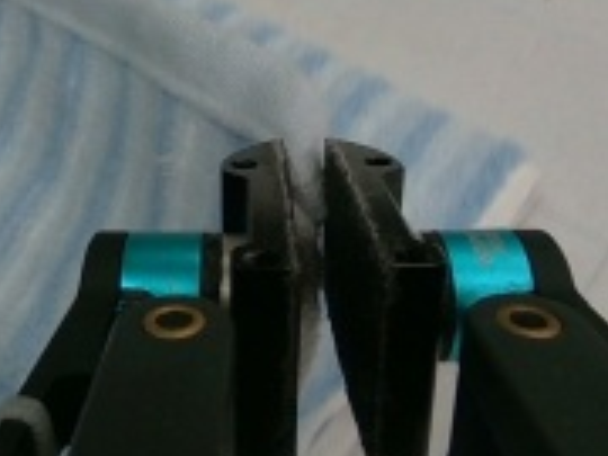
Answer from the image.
pixel (484, 42) camera range: 21.8 centimetres
pixel (413, 430) → pixel (484, 42) length: 16.0 centimetres
pixel (52, 359) distance to camera: 7.0 centimetres
pixel (501, 25) depth (from camera): 22.2 centimetres
sensor-to-pixel (76, 444) distance: 5.4 centimetres
depth at pixel (373, 400): 8.3 centimetres
farthest of pixel (359, 157) and pixel (413, 430): pixel (359, 157)
straight-line distance pixel (76, 444) to pixel (373, 400): 3.8 centimetres
